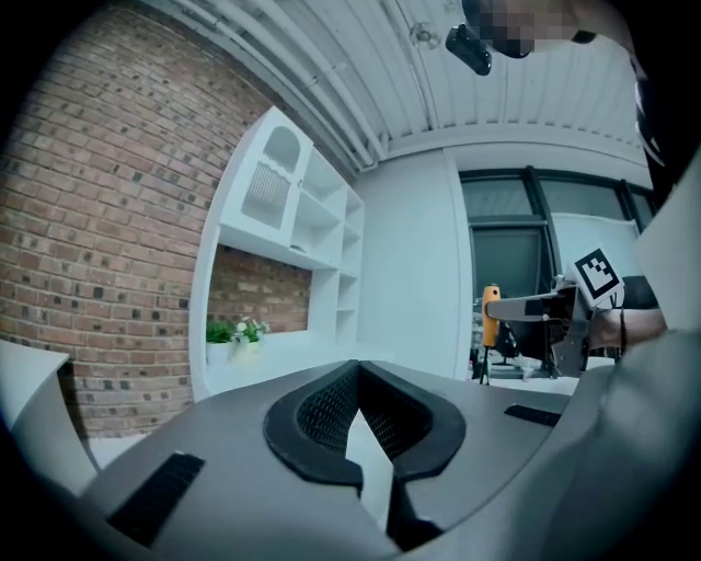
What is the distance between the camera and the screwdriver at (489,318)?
The camera is 200 mm from the screwdriver at (489,318).
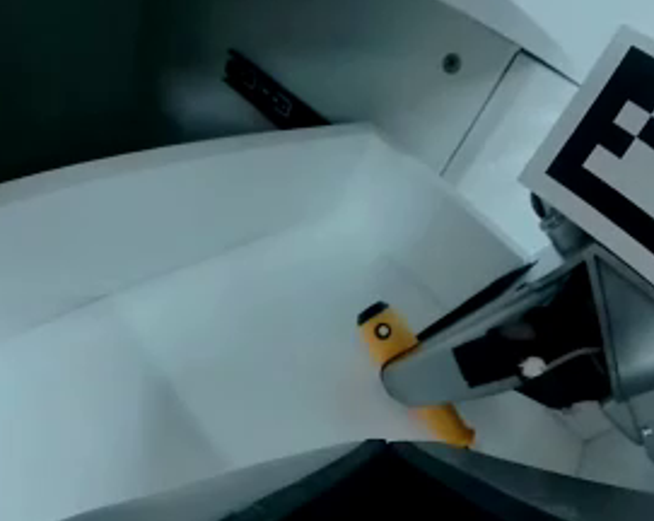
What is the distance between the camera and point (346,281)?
The camera is 267 mm from point (346,281).
